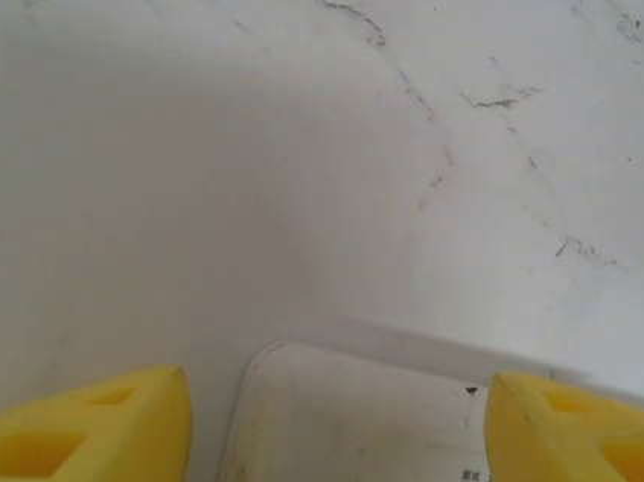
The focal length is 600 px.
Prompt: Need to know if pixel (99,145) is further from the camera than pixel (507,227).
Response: No.

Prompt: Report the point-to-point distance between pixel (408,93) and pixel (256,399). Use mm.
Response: 69 mm.

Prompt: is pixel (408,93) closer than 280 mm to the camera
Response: Yes.

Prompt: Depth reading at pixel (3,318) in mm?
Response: 86 mm.

